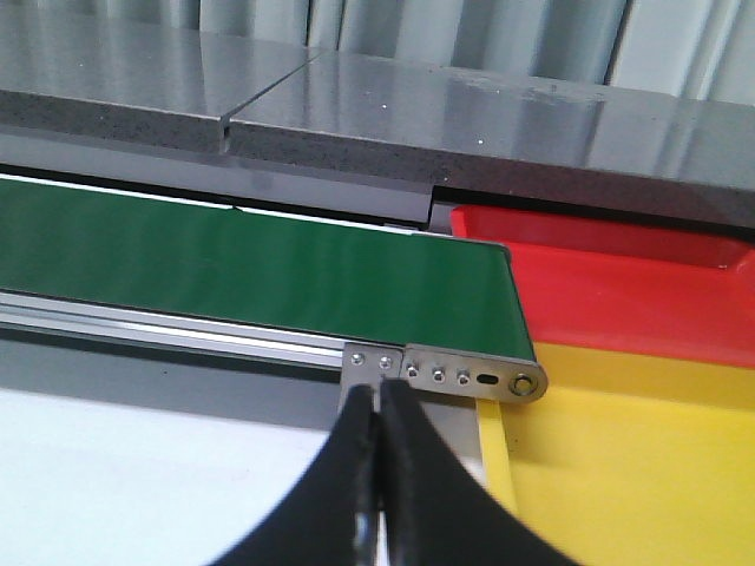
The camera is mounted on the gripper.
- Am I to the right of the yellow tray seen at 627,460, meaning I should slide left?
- No.
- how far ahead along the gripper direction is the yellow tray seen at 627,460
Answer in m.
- 0.197 meters.
